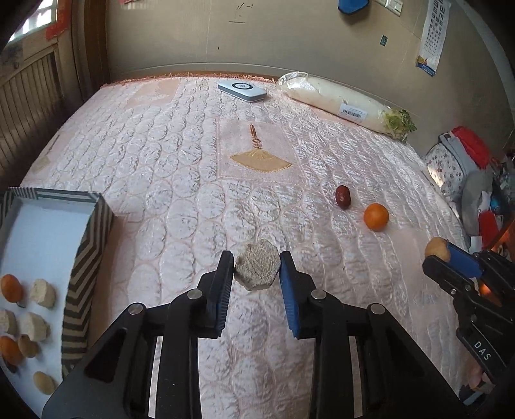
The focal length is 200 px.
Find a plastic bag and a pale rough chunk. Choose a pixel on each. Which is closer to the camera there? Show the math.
Plastic bag: at (347, 103), depth ≈ 32.7 cm
Pale rough chunk: at (256, 268), depth ≈ 10.9 cm
Depths: 10.9 < 32.7
Answer: pale rough chunk
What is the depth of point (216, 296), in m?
0.079
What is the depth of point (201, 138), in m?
0.253
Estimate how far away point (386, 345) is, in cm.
4.5
